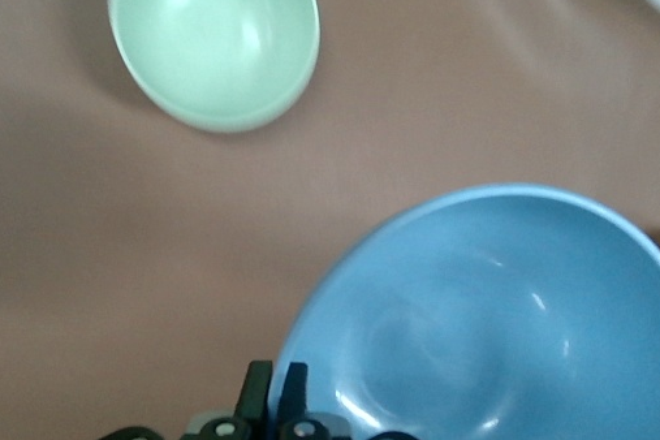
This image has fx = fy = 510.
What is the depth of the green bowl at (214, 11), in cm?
33.3
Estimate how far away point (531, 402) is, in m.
0.187
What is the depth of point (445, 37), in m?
0.448
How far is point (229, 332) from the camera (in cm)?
41.8
